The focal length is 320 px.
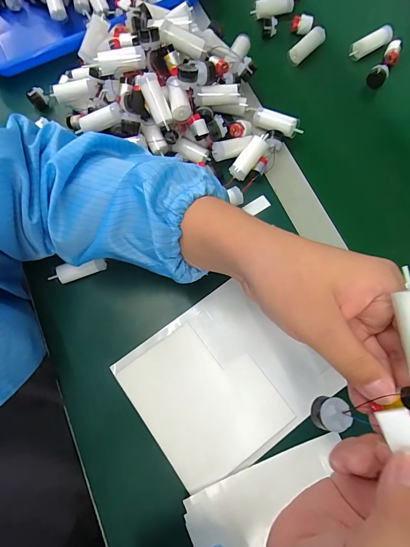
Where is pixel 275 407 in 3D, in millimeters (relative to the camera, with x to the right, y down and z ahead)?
(68, 129, 308)

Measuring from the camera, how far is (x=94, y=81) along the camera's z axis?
371 millimetres

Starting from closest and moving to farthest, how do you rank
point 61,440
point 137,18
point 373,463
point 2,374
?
point 373,463 → point 2,374 → point 61,440 → point 137,18

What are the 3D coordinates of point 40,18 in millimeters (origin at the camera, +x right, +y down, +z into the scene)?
(-227, -351, 442)

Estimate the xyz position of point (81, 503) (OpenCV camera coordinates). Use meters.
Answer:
(-0.117, 0.218, 0.304)

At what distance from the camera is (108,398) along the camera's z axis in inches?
12.86

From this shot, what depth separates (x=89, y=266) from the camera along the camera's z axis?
1.102 feet

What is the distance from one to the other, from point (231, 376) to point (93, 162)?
235mm

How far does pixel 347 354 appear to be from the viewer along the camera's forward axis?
7.30 inches

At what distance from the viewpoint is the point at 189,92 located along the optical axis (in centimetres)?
35.3

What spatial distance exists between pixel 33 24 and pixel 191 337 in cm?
48.4

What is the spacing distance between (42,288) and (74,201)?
12.2 centimetres

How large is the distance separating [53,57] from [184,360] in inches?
16.92

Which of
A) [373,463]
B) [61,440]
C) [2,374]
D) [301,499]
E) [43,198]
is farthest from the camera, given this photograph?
[61,440]

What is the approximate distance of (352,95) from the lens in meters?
0.438

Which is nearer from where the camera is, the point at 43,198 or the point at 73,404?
the point at 43,198

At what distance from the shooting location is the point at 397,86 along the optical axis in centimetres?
43.4

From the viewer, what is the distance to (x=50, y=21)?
0.438 meters

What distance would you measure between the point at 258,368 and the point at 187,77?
305 mm

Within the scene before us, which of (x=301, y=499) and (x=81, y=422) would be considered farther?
(x=81, y=422)

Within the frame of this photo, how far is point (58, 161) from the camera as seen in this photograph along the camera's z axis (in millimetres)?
249

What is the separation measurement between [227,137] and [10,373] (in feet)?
1.031

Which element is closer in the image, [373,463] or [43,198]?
[373,463]
